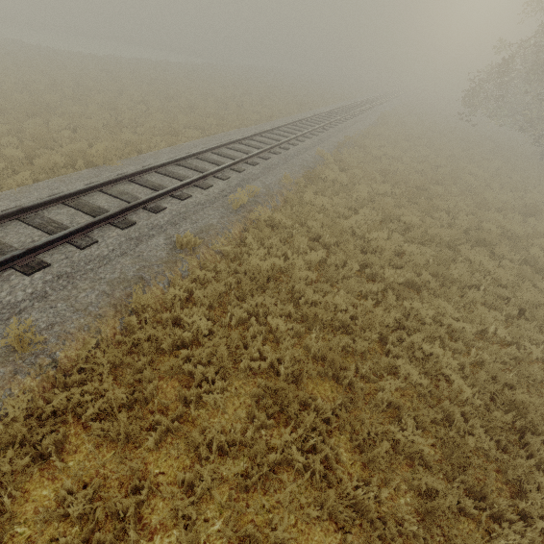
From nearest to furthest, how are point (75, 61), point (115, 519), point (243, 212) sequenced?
point (115, 519)
point (243, 212)
point (75, 61)

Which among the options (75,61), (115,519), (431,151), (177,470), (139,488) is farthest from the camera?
(75,61)

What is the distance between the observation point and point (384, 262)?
26.8ft

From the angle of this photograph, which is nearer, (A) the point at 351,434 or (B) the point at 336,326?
(A) the point at 351,434

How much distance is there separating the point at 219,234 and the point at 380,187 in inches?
311

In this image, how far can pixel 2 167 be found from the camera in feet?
32.0

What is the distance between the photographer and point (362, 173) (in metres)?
14.9

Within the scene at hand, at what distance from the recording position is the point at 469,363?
6.26m

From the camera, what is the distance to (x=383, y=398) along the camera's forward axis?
5139mm

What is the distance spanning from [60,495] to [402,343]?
600cm

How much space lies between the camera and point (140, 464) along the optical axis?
370 centimetres

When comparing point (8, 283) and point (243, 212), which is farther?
point (243, 212)

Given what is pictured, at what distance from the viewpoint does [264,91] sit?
31865 mm

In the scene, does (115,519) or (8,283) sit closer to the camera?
(115,519)

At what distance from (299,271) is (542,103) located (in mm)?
24480

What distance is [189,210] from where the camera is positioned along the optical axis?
28.1 feet

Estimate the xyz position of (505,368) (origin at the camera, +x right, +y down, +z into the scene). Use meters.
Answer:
(4.51, 1.87, 5.92)

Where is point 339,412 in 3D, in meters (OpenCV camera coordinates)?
(1.04, 2.16, 4.68)

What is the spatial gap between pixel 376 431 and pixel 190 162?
10.4 metres

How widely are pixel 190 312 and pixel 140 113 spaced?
15.8 m
